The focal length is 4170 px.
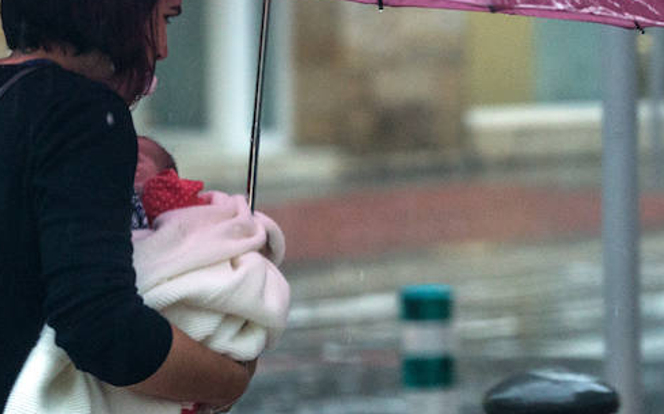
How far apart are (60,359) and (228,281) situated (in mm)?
312

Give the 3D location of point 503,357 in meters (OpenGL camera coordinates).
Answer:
(0.78, -0.68, -18.94)

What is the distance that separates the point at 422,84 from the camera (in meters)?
38.1

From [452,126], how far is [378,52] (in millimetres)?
1254

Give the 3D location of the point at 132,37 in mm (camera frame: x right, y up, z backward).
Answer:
(-274, 233, -5727)

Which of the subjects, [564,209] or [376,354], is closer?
[376,354]

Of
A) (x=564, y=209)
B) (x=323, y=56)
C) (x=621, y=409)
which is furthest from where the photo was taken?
(x=323, y=56)

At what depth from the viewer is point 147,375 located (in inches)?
215

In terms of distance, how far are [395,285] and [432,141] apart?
46.7 feet

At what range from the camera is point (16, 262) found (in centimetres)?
548

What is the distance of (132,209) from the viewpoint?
556 centimetres

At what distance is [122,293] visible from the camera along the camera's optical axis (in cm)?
534

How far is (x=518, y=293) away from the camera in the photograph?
23.3 meters

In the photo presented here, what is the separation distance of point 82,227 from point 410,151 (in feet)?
108

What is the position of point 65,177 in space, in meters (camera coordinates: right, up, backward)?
(-0.34, 0.04, -5.35)

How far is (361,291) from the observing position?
2366 centimetres

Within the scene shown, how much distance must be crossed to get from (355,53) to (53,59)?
1262 inches

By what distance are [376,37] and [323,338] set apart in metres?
17.7

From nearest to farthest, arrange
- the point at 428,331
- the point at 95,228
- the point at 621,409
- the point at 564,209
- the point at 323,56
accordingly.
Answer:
the point at 95,228, the point at 621,409, the point at 428,331, the point at 564,209, the point at 323,56

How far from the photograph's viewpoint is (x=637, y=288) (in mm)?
9895

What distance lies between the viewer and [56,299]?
5.32 meters

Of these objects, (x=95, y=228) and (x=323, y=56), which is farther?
(x=323, y=56)

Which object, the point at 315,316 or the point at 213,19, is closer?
the point at 315,316
